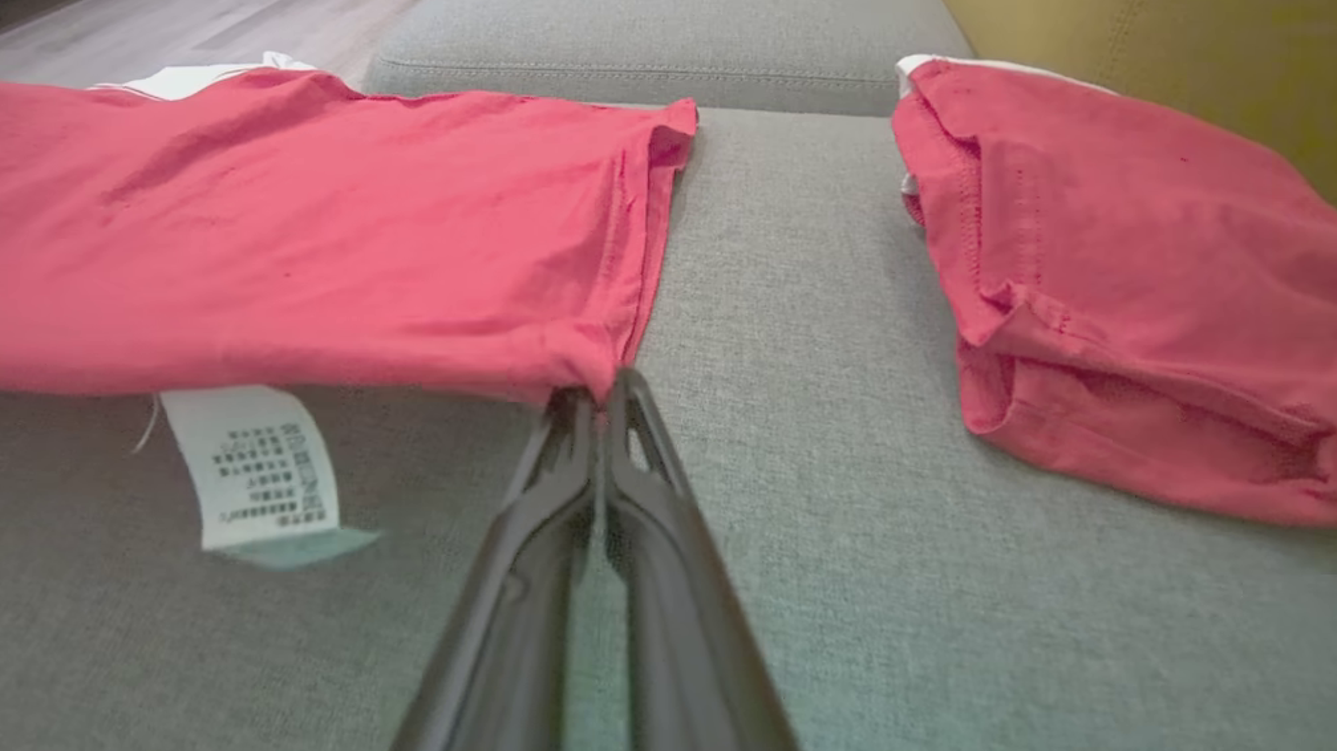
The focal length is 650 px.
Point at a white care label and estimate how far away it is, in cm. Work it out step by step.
Pixel: (252, 446)
Edge pixels: (195, 489), (327, 452)
Size in pixels = √((327 − 195)² + (489 − 452)²) = 137 px
Physical size ≈ 3.4 cm
Distance from the camera = focal length × physical size / size in pixels = 650 × 3.4 / 137 = 16.1 cm
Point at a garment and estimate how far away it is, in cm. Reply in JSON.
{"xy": [1203, 329], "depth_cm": 17.9}
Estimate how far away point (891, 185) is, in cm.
29.9
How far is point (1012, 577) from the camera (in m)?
0.161
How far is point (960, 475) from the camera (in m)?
0.181
